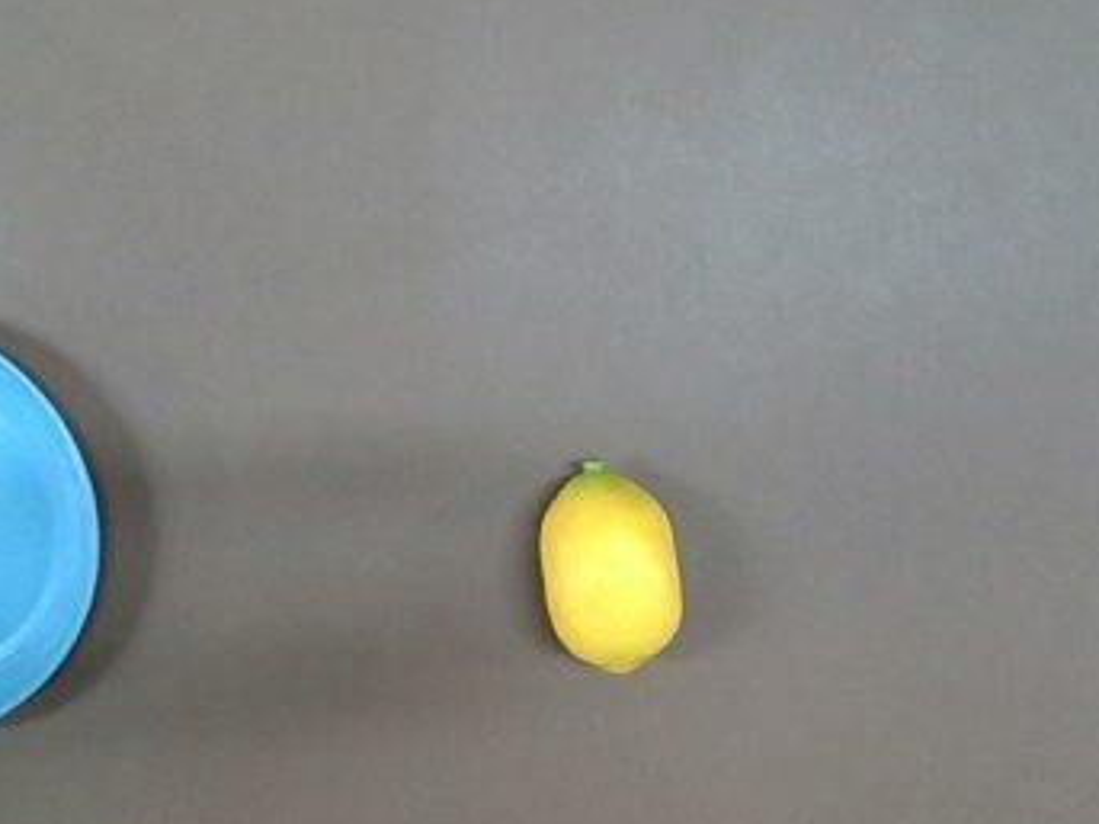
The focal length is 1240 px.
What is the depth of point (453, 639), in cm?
58.3
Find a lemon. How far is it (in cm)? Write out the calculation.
Location: (610, 556)
Edges: (597, 461), (623, 671)
Size in pixels = sqrt((623 - 597)^2 + (671 - 461)^2) = 212 px
Actual size: about 9.2 cm
Depth = focal length * actual size / size in pixels = 1240 * 9.2 / 212 = 53.8 cm
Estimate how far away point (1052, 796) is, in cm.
58.8
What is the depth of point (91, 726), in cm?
59.3
